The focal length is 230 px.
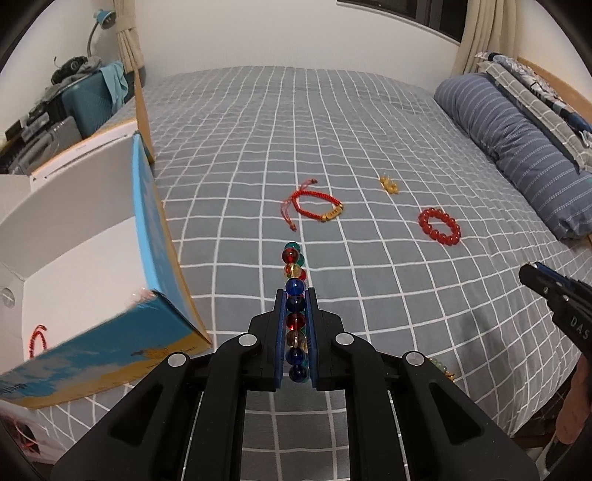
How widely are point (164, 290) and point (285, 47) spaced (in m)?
1.135

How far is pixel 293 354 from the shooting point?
0.103 m

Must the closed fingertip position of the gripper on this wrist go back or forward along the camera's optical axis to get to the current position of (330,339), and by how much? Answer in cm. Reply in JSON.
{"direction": "back", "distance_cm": 5.4}

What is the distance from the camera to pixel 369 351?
6.7 cm

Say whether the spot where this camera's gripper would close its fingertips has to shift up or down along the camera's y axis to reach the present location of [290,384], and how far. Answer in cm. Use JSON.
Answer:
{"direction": "down", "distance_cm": 8.6}

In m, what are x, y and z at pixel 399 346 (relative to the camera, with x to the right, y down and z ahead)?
(0.104, 0.102, 0.189)

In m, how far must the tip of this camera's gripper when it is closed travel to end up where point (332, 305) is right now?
0.097

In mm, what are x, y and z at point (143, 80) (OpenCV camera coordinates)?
(-805, -870, 774)

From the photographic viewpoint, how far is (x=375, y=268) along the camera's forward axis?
0.242 m

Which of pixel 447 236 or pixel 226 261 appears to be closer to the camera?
pixel 226 261

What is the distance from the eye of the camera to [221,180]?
0.330m

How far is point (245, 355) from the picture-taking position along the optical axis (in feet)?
0.220

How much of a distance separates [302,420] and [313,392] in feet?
0.092

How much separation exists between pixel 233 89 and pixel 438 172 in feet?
2.421

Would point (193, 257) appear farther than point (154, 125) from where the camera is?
No

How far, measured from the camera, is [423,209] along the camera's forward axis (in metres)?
0.321

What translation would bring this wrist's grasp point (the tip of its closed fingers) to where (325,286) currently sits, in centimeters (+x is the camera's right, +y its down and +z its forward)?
(3.2, 1.0, 9.7)

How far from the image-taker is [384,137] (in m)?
0.511

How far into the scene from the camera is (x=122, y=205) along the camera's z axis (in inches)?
9.79

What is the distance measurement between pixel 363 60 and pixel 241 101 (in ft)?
2.212

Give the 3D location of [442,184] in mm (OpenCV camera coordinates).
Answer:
(303, -118, 381)

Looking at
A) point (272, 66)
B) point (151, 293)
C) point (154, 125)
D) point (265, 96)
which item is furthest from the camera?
point (272, 66)

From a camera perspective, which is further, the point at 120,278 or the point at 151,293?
the point at 120,278

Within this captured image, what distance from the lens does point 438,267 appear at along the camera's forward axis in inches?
9.64

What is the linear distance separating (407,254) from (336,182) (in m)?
0.160

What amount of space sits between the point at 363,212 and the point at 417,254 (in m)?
0.092

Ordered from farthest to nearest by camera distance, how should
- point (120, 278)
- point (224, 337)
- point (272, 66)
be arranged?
1. point (272, 66)
2. point (120, 278)
3. point (224, 337)
